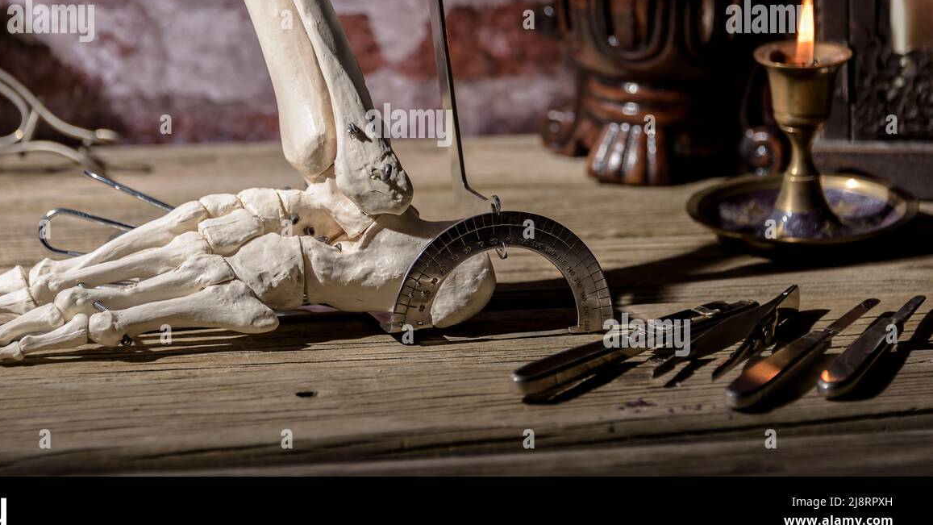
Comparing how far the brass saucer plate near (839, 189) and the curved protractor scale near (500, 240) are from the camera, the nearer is the curved protractor scale.
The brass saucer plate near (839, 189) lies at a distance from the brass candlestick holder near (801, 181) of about 4.8 centimeters.
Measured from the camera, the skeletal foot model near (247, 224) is 75.2 centimeters away.
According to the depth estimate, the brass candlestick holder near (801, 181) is 83.7 centimeters from the camera.
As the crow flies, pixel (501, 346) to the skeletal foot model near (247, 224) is 11.5 centimeters.
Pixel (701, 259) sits 85.0 centimeters from the camera.
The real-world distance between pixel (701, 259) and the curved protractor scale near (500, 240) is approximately 15.0 centimeters.
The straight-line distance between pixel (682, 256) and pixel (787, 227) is 5.0 centimeters.
